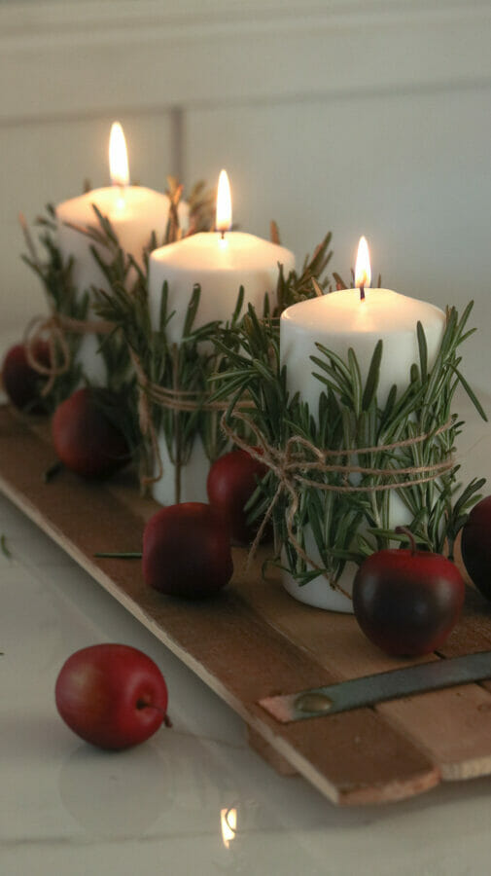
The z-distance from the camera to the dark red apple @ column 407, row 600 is 76.9 centimeters.
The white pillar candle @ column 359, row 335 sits 80.2 centimeters from the camera.
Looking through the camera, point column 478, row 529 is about 82.5 centimeters away.
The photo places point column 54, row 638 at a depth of 85.2 centimeters.
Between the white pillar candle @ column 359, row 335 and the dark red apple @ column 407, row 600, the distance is 11.6 centimeters.
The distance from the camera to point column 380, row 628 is 77.6 centimeters.
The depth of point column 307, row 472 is 82.0 centimeters.
